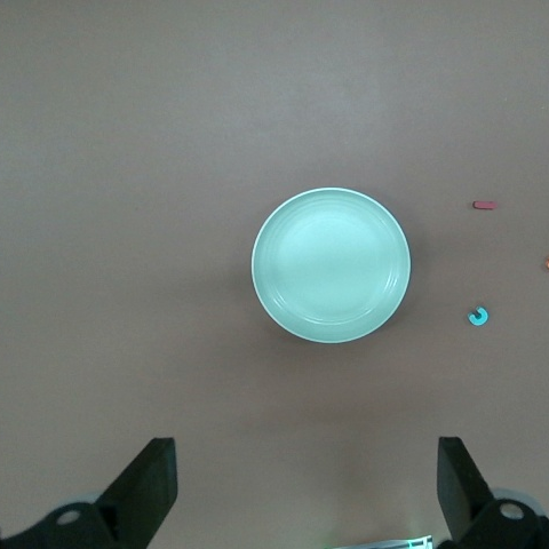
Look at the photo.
estimated depth of the plate located at column 331, row 263 = 58 centimeters
the plate located at column 331, row 263 - width = 20 centimeters
